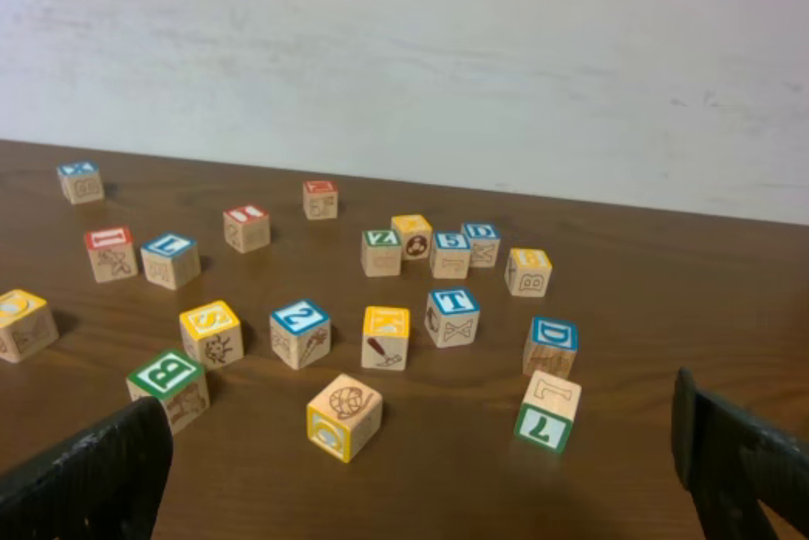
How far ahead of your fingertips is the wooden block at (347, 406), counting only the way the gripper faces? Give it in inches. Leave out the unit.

5.6

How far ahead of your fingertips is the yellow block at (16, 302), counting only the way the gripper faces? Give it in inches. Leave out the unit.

7.8

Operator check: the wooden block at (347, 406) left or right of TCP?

left

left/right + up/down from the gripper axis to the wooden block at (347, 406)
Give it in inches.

left 1.5 / down 4.5

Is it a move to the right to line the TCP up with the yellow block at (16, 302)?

No

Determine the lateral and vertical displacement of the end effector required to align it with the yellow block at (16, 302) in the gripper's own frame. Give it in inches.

left 9.9 / down 3.3

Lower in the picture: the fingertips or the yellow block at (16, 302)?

The fingertips

